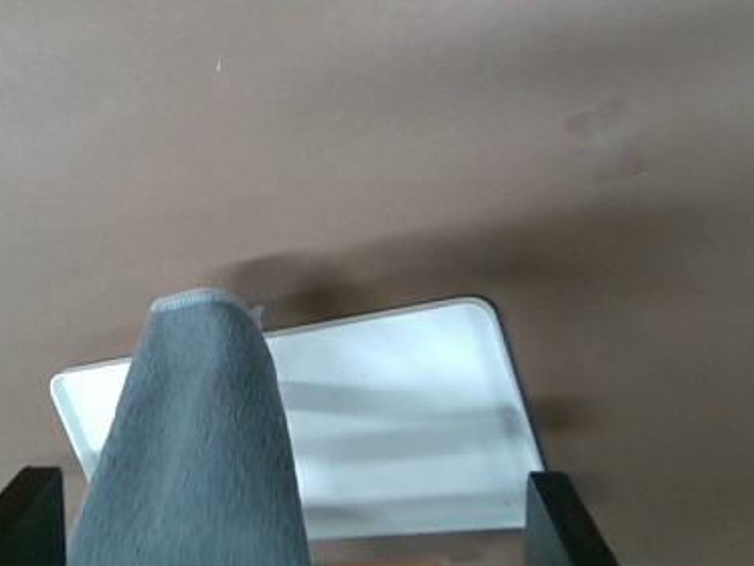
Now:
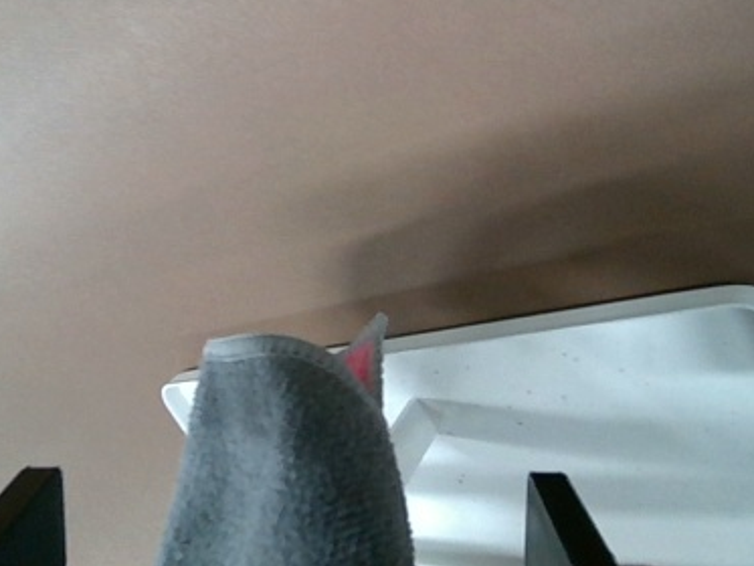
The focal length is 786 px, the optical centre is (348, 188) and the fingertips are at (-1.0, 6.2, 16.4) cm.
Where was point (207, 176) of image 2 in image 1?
[139, 211]
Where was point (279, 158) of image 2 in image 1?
[200, 203]
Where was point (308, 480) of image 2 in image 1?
[235, 361]
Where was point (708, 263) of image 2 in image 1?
[455, 285]
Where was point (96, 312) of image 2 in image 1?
out of view
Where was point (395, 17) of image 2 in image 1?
[298, 123]
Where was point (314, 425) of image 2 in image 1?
[239, 335]
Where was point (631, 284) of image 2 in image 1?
[411, 296]
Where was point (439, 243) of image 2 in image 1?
[300, 268]
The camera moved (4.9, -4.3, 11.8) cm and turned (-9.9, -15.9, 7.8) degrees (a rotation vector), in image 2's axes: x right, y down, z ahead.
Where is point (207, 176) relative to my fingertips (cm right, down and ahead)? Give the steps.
Same point in image 1: (139, 211)
Lens distortion: small
Corrected for the turn = (139, 211) rotated by (9.9, 15.9, -7.8) degrees = (357, 88)
Shift in x = 357 - 207 = 150 px
Pixels from centre = 357 - 348 = 9 px
Depth = (focal length * move right - pixels from centre * move ahead) / shift = (786 * 4.9 - 9 * 11.8) / 150 = (3851.4 - 106.2) / 150 = 3745.2 / 150 = 25.0 cm
Right of the camera = (x - centre x) * depth / focal length = (207 - 348) * 25.0 / 786 = -4.5 cm
Down from the camera = (y - centre y) * depth / focal length = (176 - 188) * 25.0 / 786 = -0.4 cm
From the fingertips = (right, down, depth) - fingertips = (-4.5, -0.4, 25.0) - (-1.0, 6.2, 16.4) = (-3.5, -6.6, 8.6) cm
Is that point where the fingertips would close? no
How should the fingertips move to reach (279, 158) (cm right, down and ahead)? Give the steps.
Same point in image 1: (200, 203)
Lens distortion: small
Corrected for the turn = (200, 203) rotated by (9.9, 15.9, -7.8) degrees = (414, 72)
Shift in x = 414 - 279 = 135 px
Pixels from centre = 414 - 348 = 66 px
Depth = (focal length * move right - pixels from centre * move ahead) / shift = (786 * 4.9 - 66 * 11.8) / 135 = (3851.4 - 778.8) / 135 = 3072.6 / 135 = 22.8 cm
Right of the camera = (x - centre x) * depth / focal length = (279 - 348) * 22.8 / 786 = -2.0 cm
Down from the camera = (y - centre y) * depth / focal length = (158 - 188) * 22.8 / 786 = -0.9 cm
From the fingertips = (right, down, depth) - fingertips = (-2.0, -0.9, 22.8) - (-1.0, 6.2, 16.4) = (-1.0, -7.1, 6.4) cm
Is that point where the fingertips would close? no
